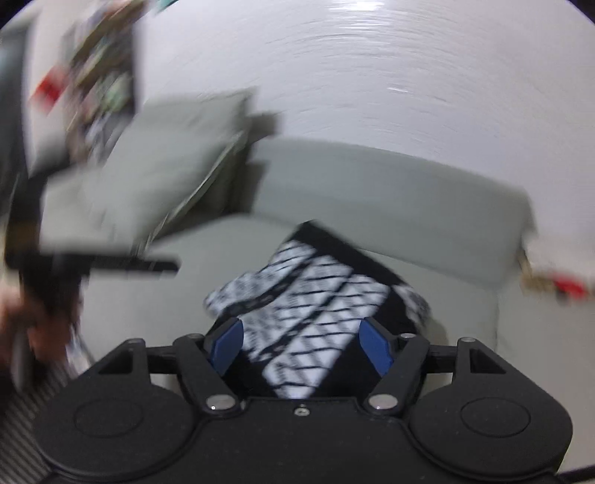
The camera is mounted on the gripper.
Estimate the camera's range to pixel <443, 44>. A rough figure will do. Say it as you would aloud. Fifty-two centimetres.
Checking: how far is pixel <183, 169> from my camera right now? A rough figure will do. Say it as you would aloud. Seventy-three centimetres.
Please tell me the depth of pixel <266, 242> as seen from the camera. A rough figure will do. Say it as you would aloud. Seventy-two centimetres.
